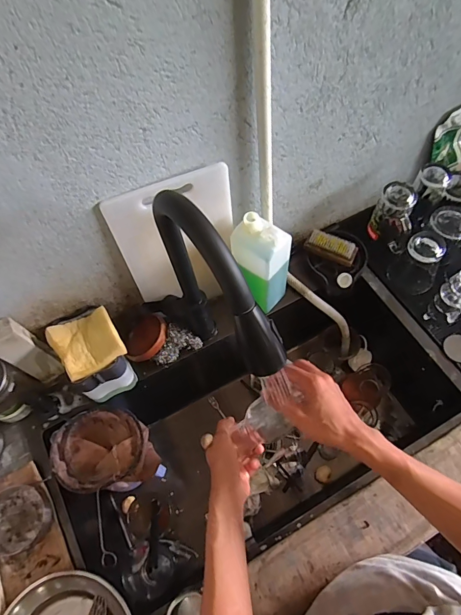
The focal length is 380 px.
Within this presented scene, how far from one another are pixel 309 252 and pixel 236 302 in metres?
0.465

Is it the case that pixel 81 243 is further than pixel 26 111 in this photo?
Yes

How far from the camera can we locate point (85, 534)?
0.698 metres

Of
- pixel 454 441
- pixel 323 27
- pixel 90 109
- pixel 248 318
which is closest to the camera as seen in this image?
pixel 248 318

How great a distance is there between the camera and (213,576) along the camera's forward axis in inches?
17.11

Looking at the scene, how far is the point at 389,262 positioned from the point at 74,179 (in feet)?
2.037

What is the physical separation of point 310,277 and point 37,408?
58.9 cm

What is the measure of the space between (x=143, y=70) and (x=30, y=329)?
442 mm

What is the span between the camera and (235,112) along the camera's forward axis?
1.830ft

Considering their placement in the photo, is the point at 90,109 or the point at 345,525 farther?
the point at 345,525

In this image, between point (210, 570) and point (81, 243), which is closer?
point (210, 570)

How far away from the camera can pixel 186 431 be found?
1074 mm

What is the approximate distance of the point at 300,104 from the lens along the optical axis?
23.76 inches

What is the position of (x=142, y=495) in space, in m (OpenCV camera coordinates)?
(-0.189, 0.411, 0.799)

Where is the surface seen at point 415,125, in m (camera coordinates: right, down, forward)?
(0.371, -0.357, 0.777)

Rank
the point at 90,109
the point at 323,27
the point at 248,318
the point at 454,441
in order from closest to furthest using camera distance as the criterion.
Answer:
the point at 248,318
the point at 90,109
the point at 323,27
the point at 454,441

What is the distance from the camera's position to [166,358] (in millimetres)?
727

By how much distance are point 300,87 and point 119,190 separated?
30.0 cm

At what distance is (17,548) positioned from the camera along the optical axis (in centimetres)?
59.2

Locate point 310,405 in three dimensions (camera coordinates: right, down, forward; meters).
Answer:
(0.105, 0.131, 0.482)

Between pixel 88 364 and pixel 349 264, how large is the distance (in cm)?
54.1

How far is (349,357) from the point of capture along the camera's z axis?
90.7 cm

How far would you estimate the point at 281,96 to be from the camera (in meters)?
0.576
